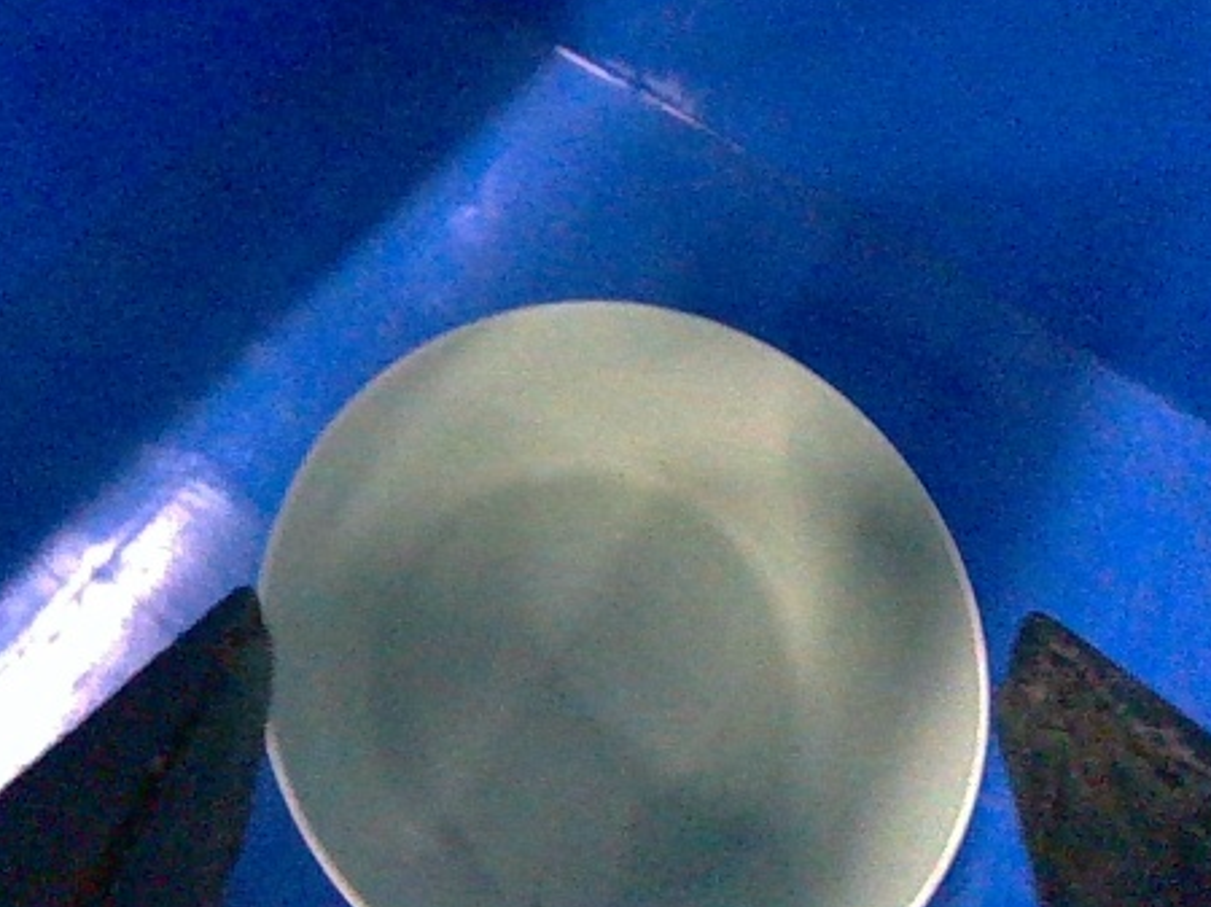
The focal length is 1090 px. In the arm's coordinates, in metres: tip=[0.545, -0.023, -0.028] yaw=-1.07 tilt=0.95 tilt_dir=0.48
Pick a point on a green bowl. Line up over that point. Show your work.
Green bowl: pixel (622, 644)
Where the gripper would land: (556, 745)
Gap right in the picture ≈ 0.014 m
Gap up in the picture ≈ 0.020 m
Picture right, in the arm's axes = (cos(yaw), sin(yaw)) = (cos(-1.07), sin(-1.07)) = (0.480, -0.877)
Picture up, in the arm's axes = (-sin(yaw), cos(yaw)) = (0.877, 0.480)
Move = gap right × picture right + gap up × picture up = 0.014 × (0.480, -0.877) + 0.020 × (0.877, 0.480) = (0.024, -0.003) m
Target = tip + move = (0.545, -0.023) + (0.024, -0.003) = (0.569, -0.026) m
Length of the move = √(0.024² + (-0.003)²) = 0.024 m
Lined up already (within 0.02 m)? 0.024 ≥ 0.02, so no
